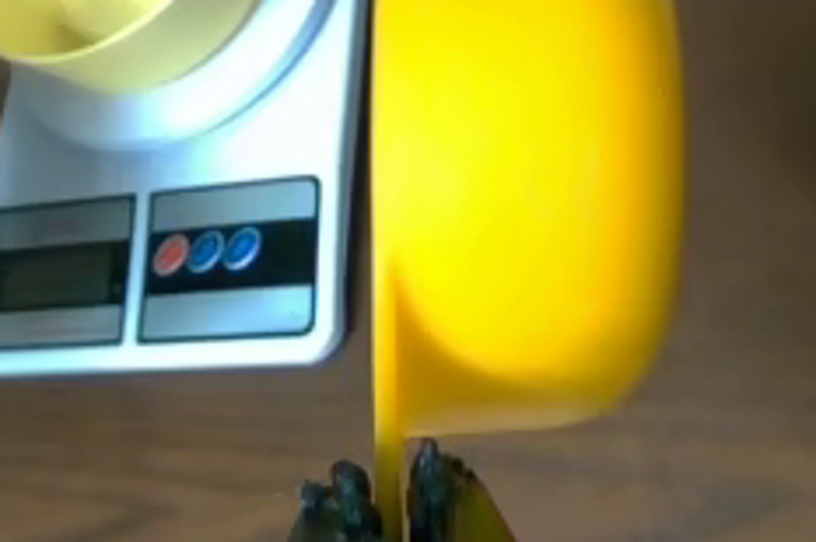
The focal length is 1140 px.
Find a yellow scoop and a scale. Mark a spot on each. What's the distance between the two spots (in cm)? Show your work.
Yellow scoop: at (527, 138), depth ≈ 9.6 cm
Scale: at (159, 264), depth ≈ 39.9 cm
Offset in the image plane ≈ 9.2 cm
Depth offset = 39.9 - 9.6 = 30.3 cm
Total distance = √(offset in the image plane² + depth offset²) = √(9.2² + 30.3²) = 31.7 cm
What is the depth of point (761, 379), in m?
0.323
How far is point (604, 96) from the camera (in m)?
0.098
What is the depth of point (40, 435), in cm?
40.9
